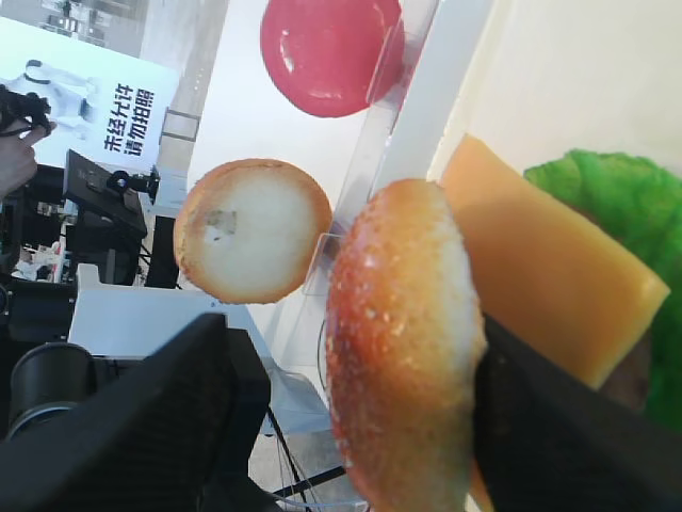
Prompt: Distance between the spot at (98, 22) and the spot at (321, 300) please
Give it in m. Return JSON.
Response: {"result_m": 4.187}

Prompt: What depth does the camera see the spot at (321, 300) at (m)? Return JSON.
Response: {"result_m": 0.357}

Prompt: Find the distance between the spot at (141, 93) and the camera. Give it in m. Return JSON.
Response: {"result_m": 2.536}

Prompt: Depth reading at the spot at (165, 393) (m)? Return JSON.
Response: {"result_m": 0.085}

